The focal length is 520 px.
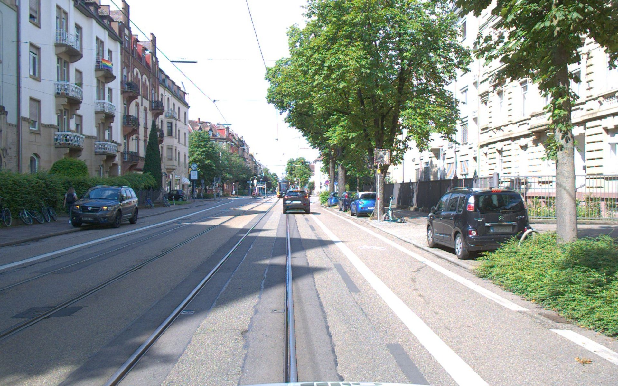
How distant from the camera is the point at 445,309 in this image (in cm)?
711

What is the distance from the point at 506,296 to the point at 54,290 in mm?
7144

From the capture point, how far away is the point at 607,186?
24121mm

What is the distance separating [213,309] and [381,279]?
3484 mm

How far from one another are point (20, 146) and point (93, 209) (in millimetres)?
15590

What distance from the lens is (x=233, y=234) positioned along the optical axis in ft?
58.5

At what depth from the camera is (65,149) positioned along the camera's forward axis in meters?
37.7

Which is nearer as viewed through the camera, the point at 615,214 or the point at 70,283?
the point at 70,283

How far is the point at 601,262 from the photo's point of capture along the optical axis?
7.69 metres

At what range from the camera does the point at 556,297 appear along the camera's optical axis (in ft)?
24.7

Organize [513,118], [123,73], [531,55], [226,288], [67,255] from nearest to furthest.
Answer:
[226,288] < [531,55] < [67,255] < [513,118] < [123,73]

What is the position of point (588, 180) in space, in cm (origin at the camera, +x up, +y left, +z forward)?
(42, -1342, 2541)

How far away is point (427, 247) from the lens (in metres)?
14.7

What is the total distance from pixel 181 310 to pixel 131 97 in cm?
5372

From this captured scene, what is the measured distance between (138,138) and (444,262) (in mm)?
53844

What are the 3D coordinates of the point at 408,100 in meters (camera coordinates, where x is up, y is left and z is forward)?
(4.09, -4.55, 24.99)

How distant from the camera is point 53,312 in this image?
678 cm

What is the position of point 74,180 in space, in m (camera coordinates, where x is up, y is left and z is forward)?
(0.49, 13.05, 28.34)

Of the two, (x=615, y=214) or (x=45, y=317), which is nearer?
(x=45, y=317)

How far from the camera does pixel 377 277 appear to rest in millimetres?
9412

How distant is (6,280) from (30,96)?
30.0m

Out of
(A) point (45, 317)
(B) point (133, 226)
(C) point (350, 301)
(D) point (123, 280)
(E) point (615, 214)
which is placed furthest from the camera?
(B) point (133, 226)

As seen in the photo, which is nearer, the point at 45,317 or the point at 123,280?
the point at 45,317
